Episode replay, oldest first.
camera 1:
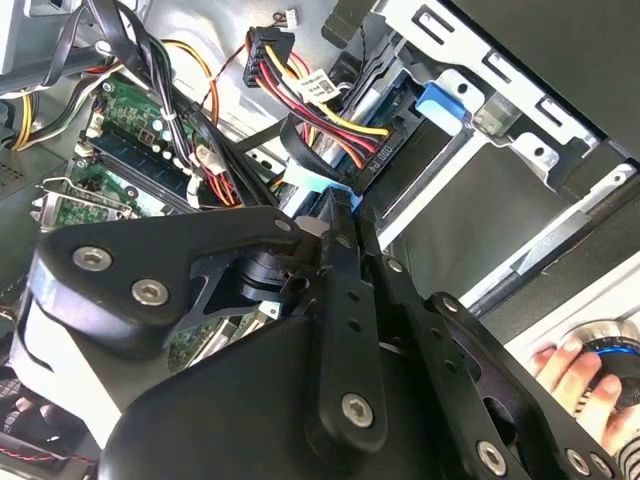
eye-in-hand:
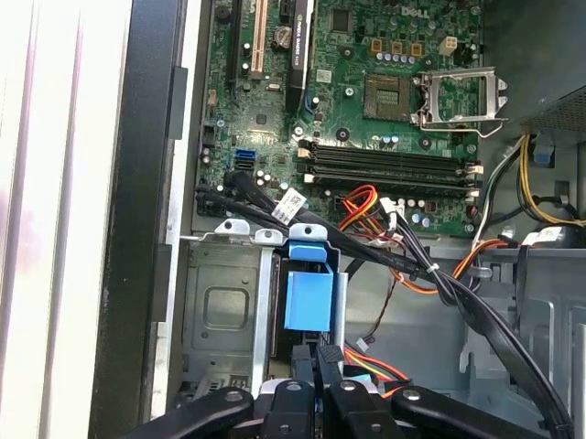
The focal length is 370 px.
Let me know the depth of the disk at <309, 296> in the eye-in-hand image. 165 mm
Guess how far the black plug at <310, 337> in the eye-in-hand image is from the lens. 168 mm
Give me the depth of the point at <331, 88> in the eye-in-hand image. 319 mm
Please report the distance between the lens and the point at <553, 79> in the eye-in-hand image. 255 mm
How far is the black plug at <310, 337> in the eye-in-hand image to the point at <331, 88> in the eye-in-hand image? 230 mm
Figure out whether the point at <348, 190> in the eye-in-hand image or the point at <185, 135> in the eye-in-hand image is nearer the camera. the point at <185, 135> in the eye-in-hand image
